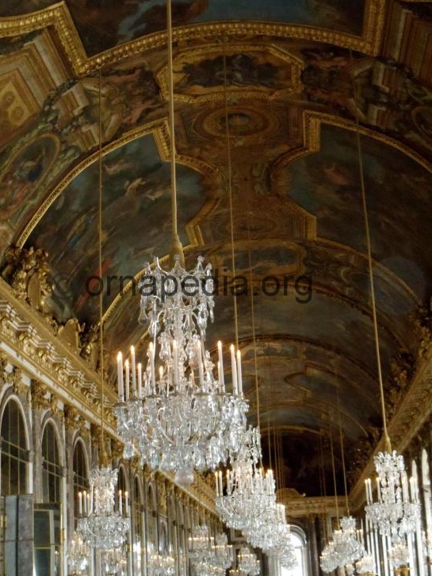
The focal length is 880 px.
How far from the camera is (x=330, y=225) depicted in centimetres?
2116

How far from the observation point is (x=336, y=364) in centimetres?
3266

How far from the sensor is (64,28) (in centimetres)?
1306

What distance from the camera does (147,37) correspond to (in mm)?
13744

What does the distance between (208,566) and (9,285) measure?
948cm

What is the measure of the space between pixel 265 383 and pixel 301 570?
1991 centimetres

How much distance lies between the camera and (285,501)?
157 feet

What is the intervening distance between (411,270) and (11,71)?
10.8 meters

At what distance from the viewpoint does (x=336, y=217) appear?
67.4ft

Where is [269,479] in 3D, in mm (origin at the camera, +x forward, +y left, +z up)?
(15849, -955, -3442)

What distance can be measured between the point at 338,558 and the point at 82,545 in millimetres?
14955

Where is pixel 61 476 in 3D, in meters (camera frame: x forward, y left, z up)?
(18.42, 3.23, -3.94)

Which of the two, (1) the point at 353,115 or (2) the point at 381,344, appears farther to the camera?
(2) the point at 381,344

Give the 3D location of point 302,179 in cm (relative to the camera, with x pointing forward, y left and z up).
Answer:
(1923, -189, 236)

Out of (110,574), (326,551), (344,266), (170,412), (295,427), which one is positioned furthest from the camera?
(295,427)

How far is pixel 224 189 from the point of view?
65.1 ft

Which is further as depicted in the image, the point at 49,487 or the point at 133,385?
the point at 49,487

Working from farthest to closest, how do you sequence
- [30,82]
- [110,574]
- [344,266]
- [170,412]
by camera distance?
1. [344,266]
2. [110,574]
3. [30,82]
4. [170,412]

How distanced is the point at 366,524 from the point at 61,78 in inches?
1313

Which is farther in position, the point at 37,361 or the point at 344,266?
the point at 344,266

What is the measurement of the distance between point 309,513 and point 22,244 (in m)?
35.7

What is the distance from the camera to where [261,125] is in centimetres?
1742

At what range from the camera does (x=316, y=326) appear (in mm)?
29755
